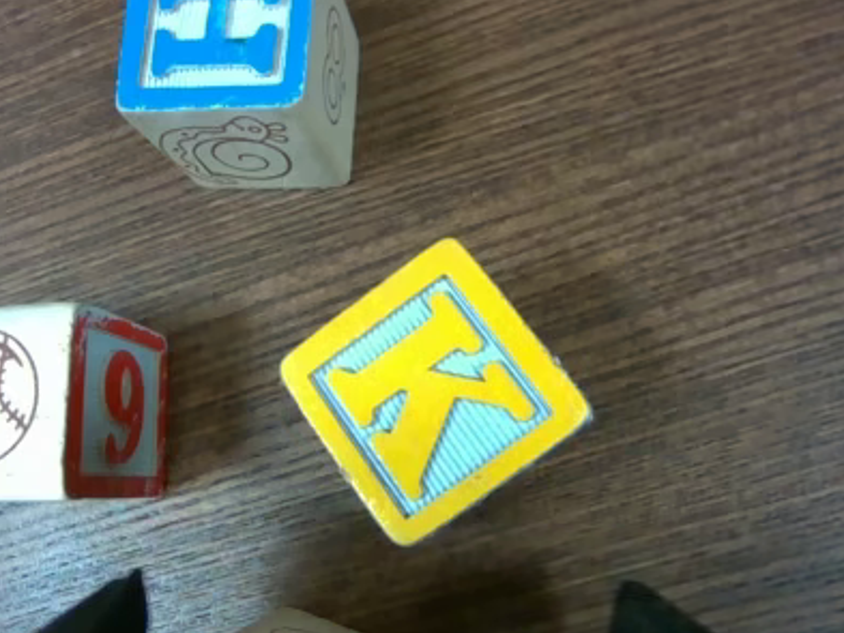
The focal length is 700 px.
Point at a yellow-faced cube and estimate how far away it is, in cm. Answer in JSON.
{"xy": [439, 400], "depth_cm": 8.9}
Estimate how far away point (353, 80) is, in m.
0.127
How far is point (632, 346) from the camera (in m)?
0.114
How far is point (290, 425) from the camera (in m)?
0.123
